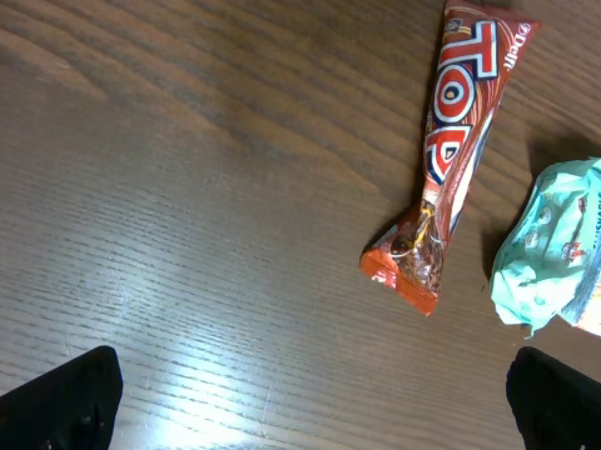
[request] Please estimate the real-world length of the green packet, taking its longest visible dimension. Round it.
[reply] Approx. 11 cm
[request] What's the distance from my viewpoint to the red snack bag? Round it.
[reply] Approx. 21 cm
